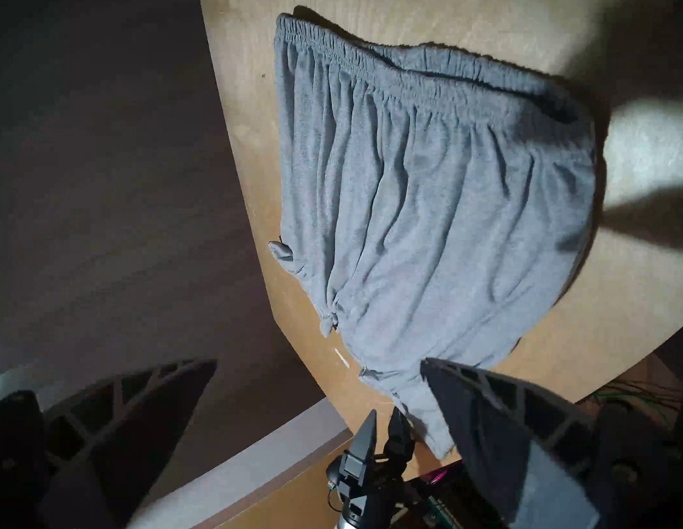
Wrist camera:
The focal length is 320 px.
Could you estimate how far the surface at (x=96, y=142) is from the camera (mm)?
Close to 819 millimeters.
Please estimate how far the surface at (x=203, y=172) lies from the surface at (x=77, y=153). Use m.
About 0.426 meters, straight-line.
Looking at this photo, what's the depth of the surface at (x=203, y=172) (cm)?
Around 112.1 centimeters.
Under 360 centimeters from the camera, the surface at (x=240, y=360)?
Yes.
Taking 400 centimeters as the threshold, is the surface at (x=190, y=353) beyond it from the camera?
No.
